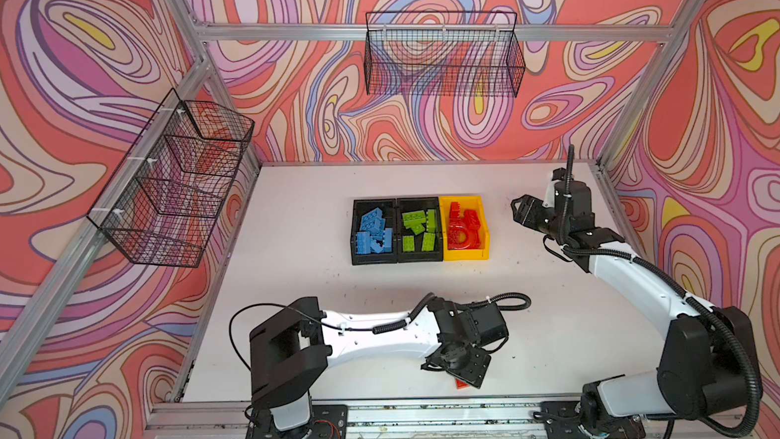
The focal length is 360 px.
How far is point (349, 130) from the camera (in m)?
1.187
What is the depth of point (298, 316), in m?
0.440
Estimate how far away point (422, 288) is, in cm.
97.9
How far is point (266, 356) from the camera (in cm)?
45.3
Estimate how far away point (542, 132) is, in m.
1.193
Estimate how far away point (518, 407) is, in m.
0.778
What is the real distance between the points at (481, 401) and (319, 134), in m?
0.893
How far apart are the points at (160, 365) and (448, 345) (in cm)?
67.5
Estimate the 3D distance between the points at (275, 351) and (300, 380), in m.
0.054
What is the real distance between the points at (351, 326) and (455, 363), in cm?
26.7
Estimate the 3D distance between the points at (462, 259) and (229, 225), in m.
0.710
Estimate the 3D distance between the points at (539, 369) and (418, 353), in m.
0.427
